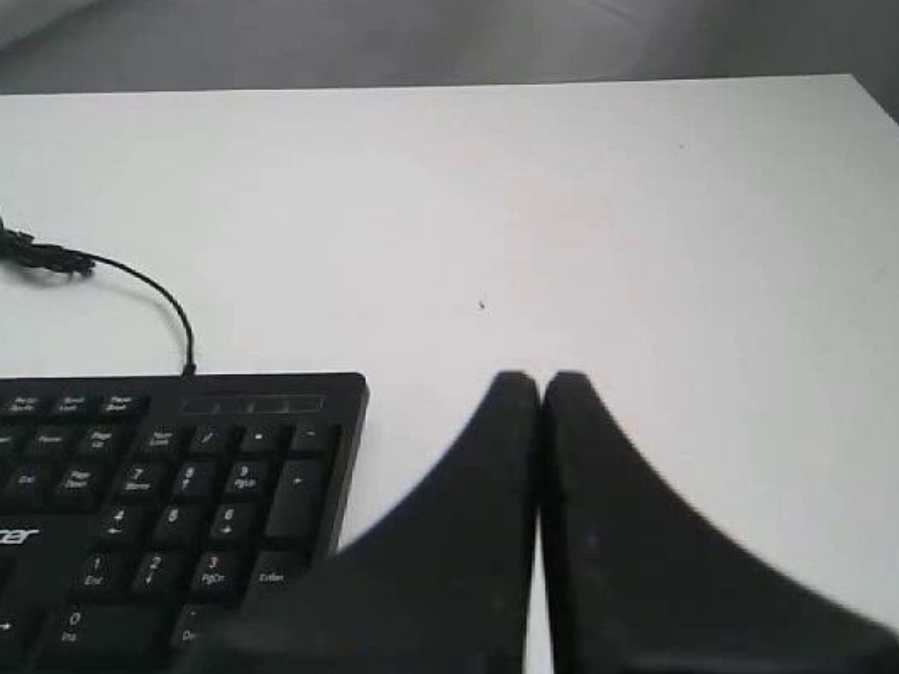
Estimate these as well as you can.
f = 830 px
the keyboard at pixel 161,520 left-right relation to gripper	left
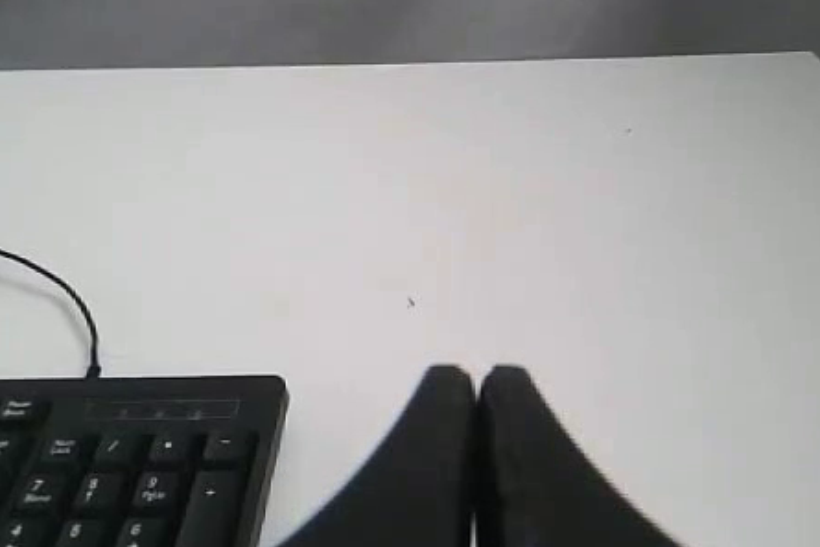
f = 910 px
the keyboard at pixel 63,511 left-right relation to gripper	left
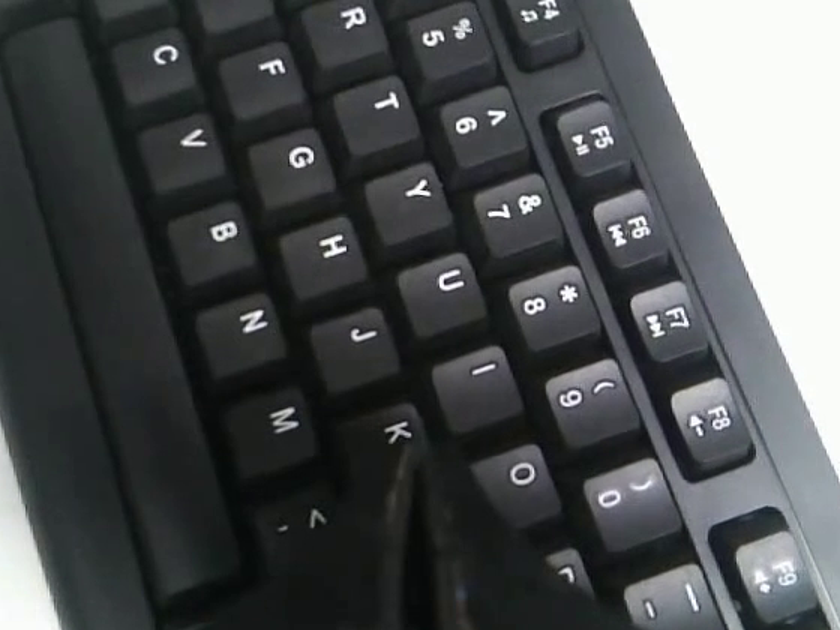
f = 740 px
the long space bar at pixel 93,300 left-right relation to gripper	left
